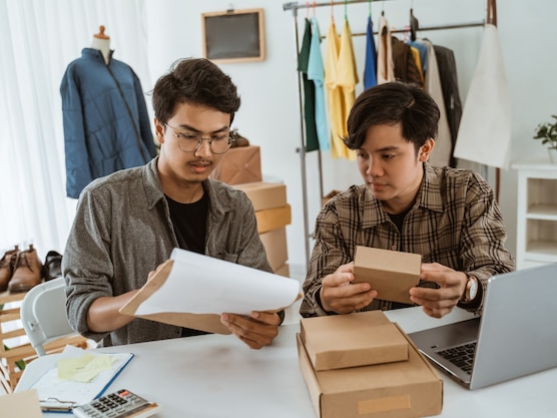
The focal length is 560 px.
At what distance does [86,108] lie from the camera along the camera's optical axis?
2684 mm

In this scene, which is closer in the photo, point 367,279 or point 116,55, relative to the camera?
point 367,279

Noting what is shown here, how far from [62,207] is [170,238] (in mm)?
1764

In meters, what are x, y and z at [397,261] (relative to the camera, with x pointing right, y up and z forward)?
(0.23, -0.10, 1.09)

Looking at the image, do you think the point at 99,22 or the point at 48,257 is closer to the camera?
the point at 48,257

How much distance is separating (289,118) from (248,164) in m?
1.02

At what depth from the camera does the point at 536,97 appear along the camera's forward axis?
3.35 meters

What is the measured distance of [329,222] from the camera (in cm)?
159

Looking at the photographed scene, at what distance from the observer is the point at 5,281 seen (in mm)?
2256

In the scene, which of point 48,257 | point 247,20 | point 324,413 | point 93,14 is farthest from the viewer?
point 247,20

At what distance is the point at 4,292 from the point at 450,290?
1.80 m

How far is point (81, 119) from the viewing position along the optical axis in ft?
8.76

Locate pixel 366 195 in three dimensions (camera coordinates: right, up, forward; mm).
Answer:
(252, 37, 1613)

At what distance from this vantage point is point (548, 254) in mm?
3030

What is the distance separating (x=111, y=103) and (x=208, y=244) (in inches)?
57.9

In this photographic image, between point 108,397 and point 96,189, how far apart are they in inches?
23.8

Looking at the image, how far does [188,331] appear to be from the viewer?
154 cm

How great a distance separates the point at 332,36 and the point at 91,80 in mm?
1432

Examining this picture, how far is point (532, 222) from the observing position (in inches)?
126

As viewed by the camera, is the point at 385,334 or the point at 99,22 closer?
the point at 385,334

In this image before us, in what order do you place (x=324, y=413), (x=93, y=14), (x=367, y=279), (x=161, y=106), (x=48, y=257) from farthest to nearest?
(x=93, y=14) → (x=48, y=257) → (x=161, y=106) → (x=367, y=279) → (x=324, y=413)

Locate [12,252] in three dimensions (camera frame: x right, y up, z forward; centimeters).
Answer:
(-112, -18, 238)

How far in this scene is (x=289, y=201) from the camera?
4.20m
